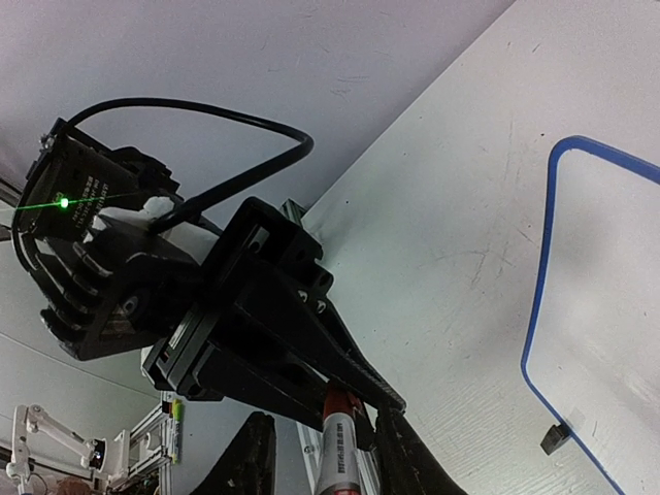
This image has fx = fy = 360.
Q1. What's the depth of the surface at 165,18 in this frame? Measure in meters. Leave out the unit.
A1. 0.446

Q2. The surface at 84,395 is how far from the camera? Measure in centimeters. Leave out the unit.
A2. 132.9

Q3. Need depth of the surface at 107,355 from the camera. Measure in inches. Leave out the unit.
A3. 3.5

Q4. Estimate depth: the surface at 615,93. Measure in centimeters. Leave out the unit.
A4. 29.5

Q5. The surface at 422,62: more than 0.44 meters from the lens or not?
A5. yes

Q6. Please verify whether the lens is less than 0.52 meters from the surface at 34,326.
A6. no

